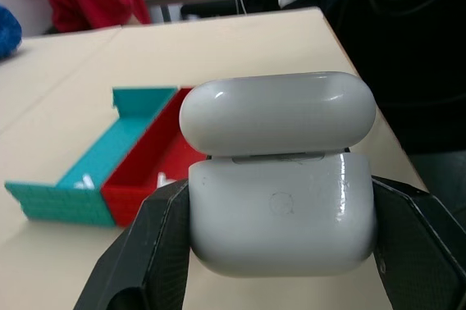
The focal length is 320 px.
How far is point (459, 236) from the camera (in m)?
0.064
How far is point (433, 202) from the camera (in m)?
0.072
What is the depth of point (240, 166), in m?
0.090
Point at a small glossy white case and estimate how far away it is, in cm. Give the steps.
Location: (280, 202)
Opposite edges: (276, 75), (284, 275)
Apparent size = √((284 − 276)² + (275 − 75)²) = 200 px
Actual size ≈ 5.3 cm
Depth = focal length × actual size / apparent size = 320 × 5.3 / 200 = 8.5 cm
